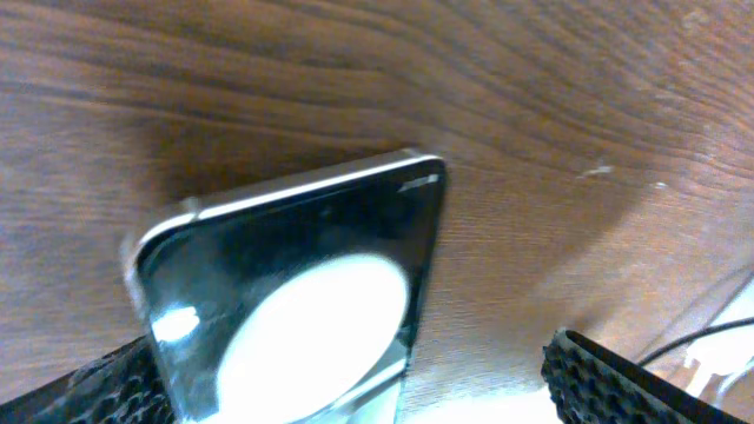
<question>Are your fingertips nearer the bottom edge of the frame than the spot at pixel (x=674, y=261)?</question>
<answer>yes</answer>
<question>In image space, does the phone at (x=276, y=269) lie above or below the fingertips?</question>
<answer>above</answer>
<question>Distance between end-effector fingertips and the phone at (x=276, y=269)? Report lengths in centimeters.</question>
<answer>about 3.2 cm</answer>
